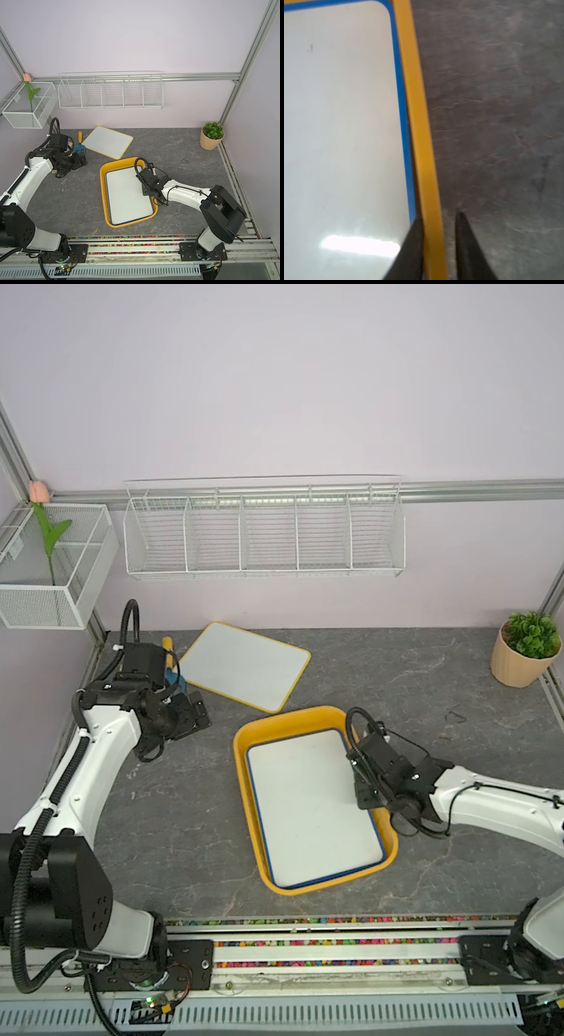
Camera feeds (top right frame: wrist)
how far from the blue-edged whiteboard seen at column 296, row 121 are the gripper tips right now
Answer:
My estimate: 141 mm.
